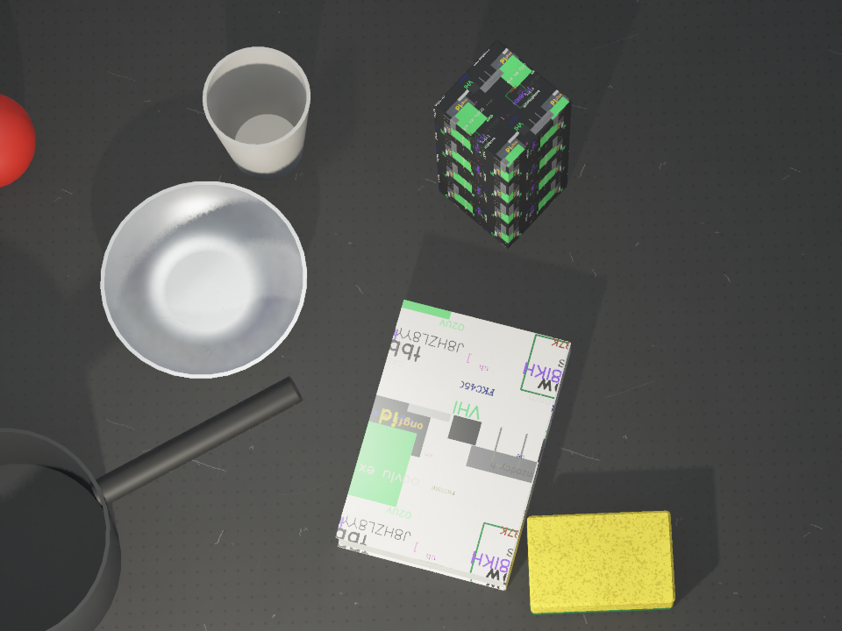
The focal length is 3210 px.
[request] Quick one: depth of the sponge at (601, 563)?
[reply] ~2.47 metres
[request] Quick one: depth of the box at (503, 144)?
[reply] ~2.39 metres
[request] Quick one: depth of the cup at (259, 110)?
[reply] ~2.60 metres
